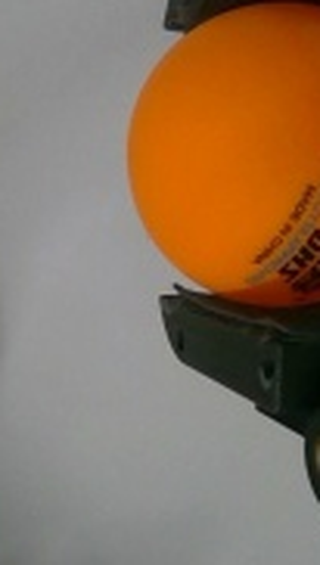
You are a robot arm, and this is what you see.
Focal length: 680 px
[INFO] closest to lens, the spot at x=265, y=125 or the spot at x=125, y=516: the spot at x=265, y=125
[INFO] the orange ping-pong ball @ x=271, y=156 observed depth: 7.5 cm
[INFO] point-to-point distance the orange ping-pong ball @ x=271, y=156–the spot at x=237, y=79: 1.0 cm
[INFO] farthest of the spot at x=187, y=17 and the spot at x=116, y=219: the spot at x=116, y=219
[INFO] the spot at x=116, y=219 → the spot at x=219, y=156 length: 11.5 cm
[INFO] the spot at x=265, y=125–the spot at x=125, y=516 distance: 16.1 cm
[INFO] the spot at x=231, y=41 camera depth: 7.9 cm
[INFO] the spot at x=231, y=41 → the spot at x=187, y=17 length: 1.5 cm
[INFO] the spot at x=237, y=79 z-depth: 7.7 cm
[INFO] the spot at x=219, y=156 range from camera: 7.7 cm
